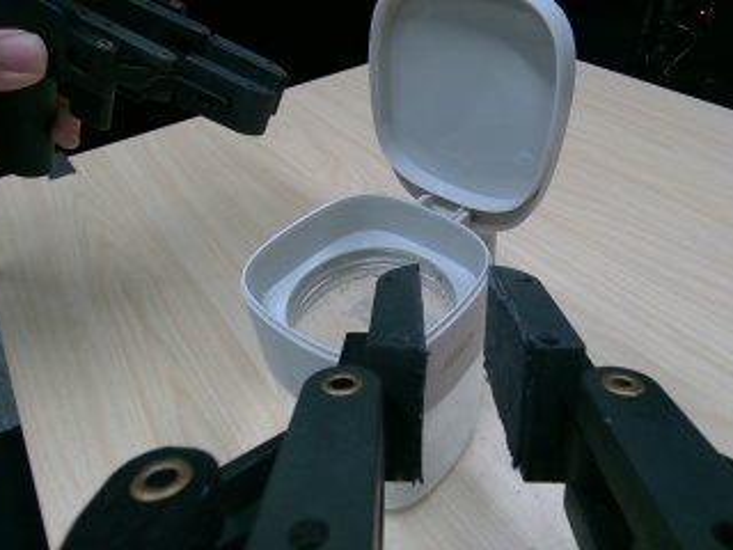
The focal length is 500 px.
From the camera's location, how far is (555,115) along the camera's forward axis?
0.147 m

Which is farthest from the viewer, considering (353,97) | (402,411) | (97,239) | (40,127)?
(353,97)

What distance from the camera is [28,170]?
27.3 centimetres

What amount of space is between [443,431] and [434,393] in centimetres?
3.9

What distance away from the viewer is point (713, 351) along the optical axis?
0.247m

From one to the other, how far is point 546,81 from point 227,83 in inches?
5.52

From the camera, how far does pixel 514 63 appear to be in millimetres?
151

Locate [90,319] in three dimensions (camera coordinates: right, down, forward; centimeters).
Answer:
(-16.3, 2.7, 31.1)

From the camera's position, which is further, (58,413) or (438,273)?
(58,413)

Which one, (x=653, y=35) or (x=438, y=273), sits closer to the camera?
(x=438, y=273)

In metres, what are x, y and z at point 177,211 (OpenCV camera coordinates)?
(-0.141, -0.047, 0.388)

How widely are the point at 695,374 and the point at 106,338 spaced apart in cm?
32.2

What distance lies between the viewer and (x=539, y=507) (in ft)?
0.660

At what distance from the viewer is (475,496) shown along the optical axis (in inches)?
8.19

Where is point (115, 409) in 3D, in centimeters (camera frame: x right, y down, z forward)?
(-12.5, 6.7, 26.1)

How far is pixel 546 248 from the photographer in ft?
1.048

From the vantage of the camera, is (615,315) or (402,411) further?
(615,315)

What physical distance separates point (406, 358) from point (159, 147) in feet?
1.501

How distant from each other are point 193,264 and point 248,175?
0.110 m

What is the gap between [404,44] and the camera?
172 millimetres

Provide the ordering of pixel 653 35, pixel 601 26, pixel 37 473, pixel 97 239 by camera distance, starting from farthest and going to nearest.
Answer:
pixel 653 35 → pixel 601 26 → pixel 97 239 → pixel 37 473

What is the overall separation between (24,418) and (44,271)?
0.399 feet

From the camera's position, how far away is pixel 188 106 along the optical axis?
0.752 ft
